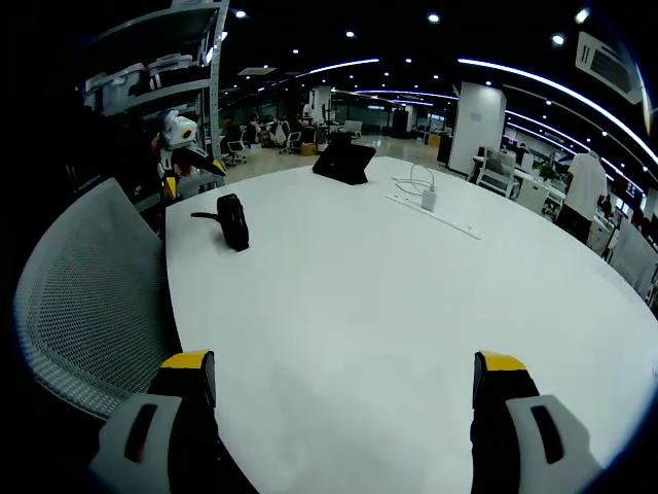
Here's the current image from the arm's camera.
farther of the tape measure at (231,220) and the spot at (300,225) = the spot at (300,225)
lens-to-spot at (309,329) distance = 10 inches
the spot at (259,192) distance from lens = 25 inches
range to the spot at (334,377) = 8 inches
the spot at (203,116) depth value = 45 inches
